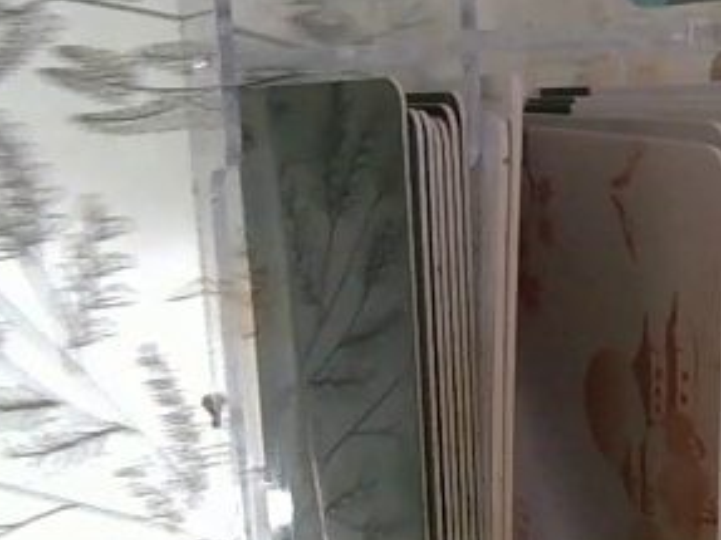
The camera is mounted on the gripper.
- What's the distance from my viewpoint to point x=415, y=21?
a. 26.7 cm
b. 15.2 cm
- b. 15.2 cm
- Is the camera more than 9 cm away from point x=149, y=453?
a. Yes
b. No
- a. Yes
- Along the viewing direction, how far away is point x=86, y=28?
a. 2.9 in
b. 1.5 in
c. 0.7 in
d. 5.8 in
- d. 5.8 in
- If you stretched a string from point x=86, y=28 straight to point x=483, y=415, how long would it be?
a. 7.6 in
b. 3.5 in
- b. 3.5 in
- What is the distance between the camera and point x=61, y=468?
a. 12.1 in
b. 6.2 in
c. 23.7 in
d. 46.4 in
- b. 6.2 in
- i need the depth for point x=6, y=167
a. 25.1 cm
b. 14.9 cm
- b. 14.9 cm
